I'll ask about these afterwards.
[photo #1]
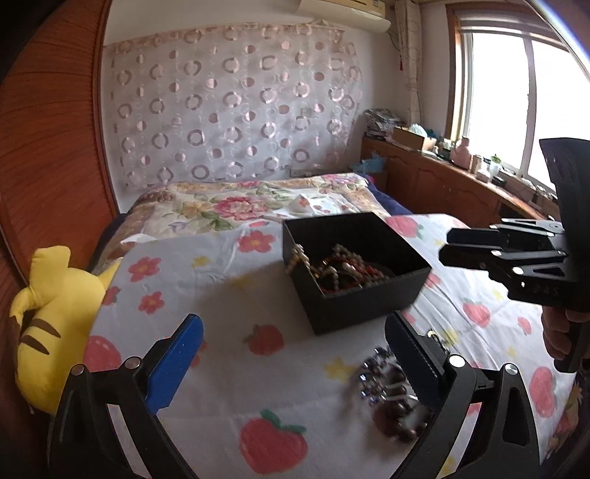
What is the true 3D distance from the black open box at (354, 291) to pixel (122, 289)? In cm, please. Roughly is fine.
~28 cm.
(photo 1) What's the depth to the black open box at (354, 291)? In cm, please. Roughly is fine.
~18 cm.
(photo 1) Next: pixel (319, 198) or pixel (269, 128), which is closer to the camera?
Pixel (319, 198).
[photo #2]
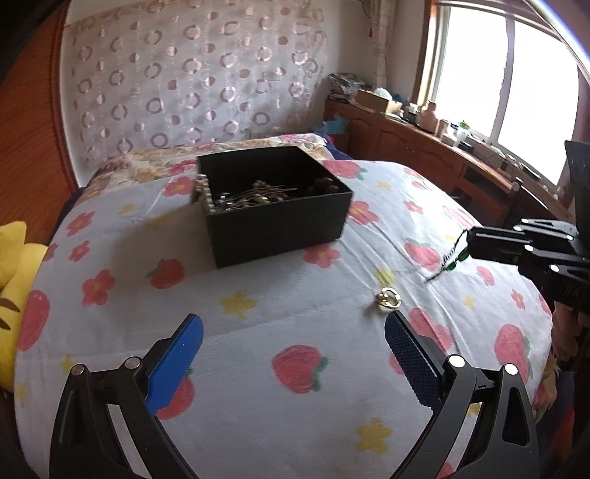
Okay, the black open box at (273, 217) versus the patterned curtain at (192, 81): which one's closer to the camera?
The black open box.
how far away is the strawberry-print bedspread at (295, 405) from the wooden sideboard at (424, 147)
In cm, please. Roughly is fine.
~155 cm.
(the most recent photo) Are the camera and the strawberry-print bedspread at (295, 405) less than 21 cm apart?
Yes.
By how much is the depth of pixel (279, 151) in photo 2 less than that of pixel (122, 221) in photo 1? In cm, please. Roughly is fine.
59 cm.
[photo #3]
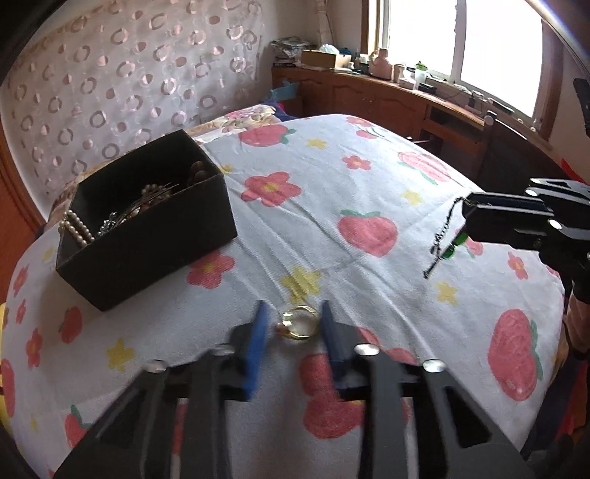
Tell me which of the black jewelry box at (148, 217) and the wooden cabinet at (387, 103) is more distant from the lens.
The wooden cabinet.
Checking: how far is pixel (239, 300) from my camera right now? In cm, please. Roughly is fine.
~14 cm.
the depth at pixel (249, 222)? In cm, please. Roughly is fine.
~18 cm.
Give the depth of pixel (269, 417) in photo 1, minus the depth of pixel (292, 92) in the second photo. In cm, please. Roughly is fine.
-158 cm.
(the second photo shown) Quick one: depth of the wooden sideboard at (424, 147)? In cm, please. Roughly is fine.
~118 cm.
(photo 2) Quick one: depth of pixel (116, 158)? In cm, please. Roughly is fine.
~90 cm.
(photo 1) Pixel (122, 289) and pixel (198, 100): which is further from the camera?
Pixel (198, 100).
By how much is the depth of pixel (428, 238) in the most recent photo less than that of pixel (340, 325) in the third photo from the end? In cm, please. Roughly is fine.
4 cm.
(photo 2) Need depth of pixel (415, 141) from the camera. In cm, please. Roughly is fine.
~122 cm.
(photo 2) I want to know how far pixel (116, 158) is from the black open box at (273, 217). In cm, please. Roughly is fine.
~132 cm.
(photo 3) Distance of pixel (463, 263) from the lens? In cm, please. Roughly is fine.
~15 cm.
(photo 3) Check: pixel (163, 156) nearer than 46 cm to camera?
Yes.
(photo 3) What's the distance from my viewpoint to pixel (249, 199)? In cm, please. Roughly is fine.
~20 cm.
